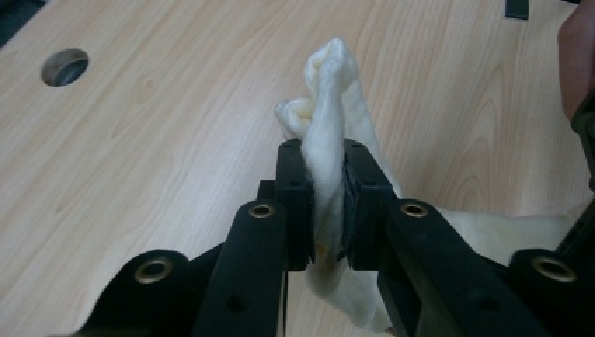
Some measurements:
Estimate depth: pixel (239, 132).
About 26.5 centimeters.
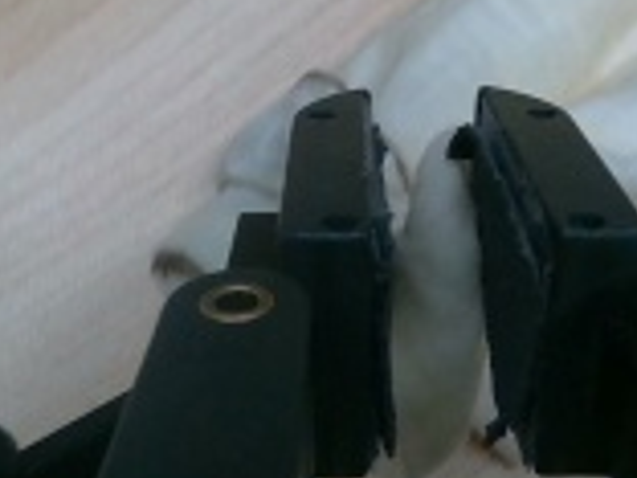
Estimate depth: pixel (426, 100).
About 13.0 centimeters.
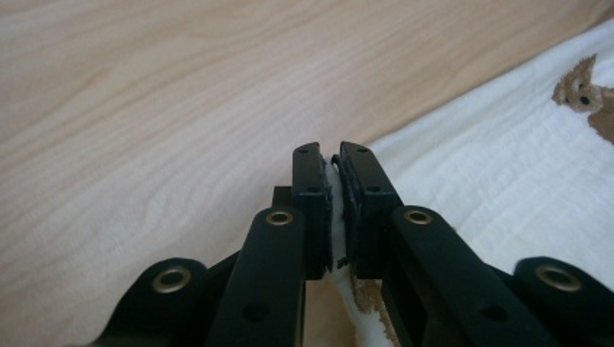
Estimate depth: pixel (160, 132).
About 14.0 centimeters.
